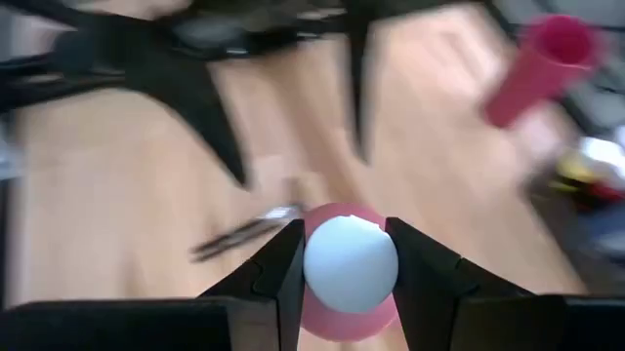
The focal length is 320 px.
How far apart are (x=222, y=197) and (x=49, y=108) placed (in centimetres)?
29.0

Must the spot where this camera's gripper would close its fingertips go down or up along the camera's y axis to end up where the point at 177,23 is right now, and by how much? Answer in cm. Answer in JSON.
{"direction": "up", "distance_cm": 9.0}

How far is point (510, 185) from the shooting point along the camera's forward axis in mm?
404

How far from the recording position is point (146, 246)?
364mm

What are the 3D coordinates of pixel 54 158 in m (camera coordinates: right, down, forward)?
(-0.346, -0.025, 0.408)

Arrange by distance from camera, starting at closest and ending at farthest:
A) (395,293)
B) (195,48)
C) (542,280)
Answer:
(395,293) → (195,48) → (542,280)

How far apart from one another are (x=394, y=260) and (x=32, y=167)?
502mm

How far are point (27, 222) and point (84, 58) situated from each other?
14.15 inches

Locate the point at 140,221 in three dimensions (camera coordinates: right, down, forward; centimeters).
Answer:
(-21.4, 5.3, 37.6)

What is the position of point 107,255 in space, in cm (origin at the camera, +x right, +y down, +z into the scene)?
(-24.2, 9.0, 35.9)

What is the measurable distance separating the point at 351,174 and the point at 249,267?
343mm

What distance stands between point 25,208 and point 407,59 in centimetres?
55.1

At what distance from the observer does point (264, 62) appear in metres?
0.480

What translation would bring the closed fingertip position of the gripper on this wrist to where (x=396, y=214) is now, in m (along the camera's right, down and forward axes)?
(0.084, 0.026, 0.277)

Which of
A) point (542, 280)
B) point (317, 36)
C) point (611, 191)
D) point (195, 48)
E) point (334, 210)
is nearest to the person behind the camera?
point (334, 210)

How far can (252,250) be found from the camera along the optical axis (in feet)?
1.198

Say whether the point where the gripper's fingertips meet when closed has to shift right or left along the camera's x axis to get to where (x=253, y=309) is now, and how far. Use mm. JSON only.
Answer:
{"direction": "left", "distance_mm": 20}

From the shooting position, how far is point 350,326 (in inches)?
4.12

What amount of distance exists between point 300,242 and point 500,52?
550 millimetres

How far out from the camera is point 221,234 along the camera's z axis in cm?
37.1

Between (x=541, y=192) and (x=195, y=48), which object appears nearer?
(x=195, y=48)

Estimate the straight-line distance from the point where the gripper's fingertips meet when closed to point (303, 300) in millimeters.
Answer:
28

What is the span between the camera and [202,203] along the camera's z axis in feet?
1.268

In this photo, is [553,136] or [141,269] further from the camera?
[553,136]

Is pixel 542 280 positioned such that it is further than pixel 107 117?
No

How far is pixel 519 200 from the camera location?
0.396 m

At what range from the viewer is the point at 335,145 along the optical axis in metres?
0.424
